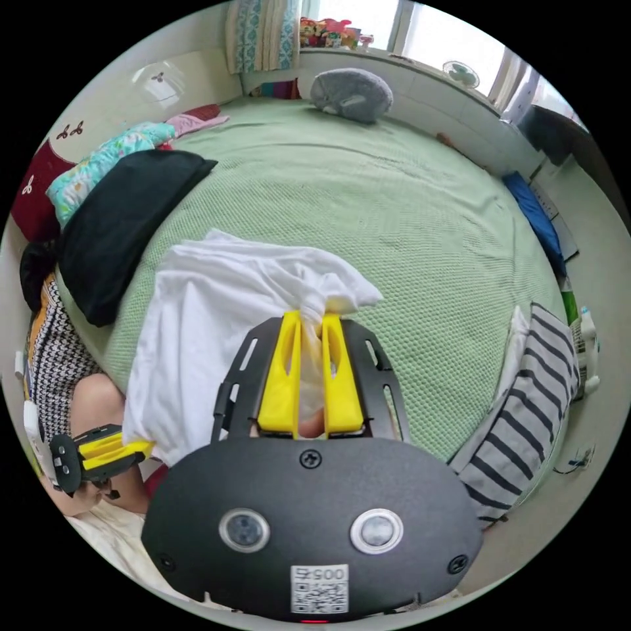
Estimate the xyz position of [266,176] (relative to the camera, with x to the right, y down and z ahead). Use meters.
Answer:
(-0.096, -0.269, 0.279)

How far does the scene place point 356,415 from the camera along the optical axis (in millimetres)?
61

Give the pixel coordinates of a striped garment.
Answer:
(532, 401)

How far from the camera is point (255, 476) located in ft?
0.13

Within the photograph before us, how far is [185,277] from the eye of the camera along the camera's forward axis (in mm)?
189

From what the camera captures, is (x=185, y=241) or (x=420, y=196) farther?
(x=420, y=196)

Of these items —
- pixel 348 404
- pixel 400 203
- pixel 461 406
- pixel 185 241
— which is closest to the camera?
pixel 348 404

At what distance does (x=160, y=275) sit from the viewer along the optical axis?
0.19m

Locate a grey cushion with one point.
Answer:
(351, 95)

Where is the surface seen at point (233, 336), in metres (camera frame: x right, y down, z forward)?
(-0.085, 0.018, 0.176)

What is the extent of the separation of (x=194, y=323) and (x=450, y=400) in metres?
0.31

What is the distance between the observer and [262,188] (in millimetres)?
267

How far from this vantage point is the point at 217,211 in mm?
248

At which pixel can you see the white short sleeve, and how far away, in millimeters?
(217, 315), 181 millimeters

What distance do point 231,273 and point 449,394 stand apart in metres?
0.28

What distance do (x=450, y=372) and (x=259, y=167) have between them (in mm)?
480

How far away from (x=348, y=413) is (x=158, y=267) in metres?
0.32

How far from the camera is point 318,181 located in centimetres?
27.8

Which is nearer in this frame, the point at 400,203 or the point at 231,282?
the point at 231,282

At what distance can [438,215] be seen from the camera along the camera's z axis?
0.893 ft
